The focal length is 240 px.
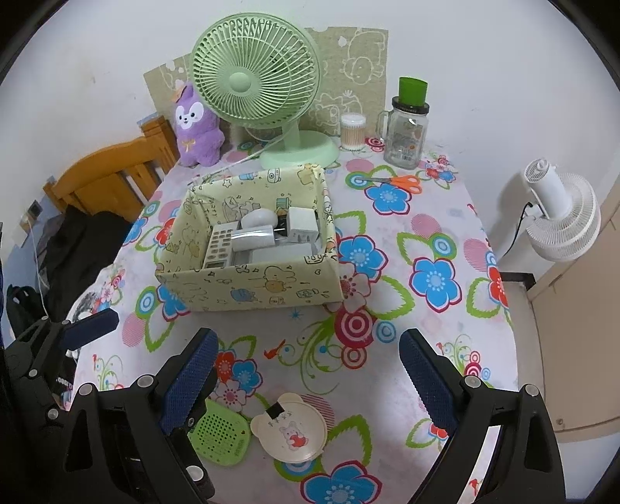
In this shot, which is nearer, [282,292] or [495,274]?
[282,292]

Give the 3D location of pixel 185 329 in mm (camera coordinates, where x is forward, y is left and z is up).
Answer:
(291, 170, -89)

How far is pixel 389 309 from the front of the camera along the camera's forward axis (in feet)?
0.926

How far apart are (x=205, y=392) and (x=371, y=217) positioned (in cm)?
33.9

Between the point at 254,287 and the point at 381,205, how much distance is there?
0.260m

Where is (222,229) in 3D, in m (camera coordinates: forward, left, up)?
(0.345, 0.131, 0.054)

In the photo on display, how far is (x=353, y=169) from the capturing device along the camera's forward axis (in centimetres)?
44.4

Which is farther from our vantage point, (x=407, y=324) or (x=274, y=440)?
(x=407, y=324)

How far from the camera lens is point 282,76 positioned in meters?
0.250

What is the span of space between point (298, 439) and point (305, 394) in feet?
0.175

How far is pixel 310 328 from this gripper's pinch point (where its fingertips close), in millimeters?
157

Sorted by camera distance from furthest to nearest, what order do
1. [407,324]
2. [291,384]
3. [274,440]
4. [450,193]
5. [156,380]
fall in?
[450,193], [407,324], [291,384], [274,440], [156,380]

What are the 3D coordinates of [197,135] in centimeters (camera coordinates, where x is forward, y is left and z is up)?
(44.9, 25.5, 29.9)

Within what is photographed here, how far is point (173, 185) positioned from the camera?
49.2 cm

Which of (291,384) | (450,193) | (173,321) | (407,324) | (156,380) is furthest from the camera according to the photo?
(450,193)

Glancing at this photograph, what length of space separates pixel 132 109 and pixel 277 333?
29.09 inches

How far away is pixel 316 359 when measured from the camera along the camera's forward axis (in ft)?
0.850

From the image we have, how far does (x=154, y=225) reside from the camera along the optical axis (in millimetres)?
420

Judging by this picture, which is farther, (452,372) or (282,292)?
(282,292)

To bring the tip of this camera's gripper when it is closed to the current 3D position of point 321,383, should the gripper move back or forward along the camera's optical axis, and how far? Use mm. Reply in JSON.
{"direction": "forward", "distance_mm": 114}

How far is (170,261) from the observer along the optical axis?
24.7 cm

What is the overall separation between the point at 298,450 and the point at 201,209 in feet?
1.120

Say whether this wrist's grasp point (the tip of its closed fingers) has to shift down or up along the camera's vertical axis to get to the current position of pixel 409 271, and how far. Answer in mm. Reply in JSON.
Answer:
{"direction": "up", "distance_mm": 29}

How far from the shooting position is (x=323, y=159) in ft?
1.477

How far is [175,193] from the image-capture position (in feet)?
1.542

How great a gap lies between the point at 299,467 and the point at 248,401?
3.84 inches

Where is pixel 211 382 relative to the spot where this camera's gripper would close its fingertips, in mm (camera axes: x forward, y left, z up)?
(-17, 54, -28)
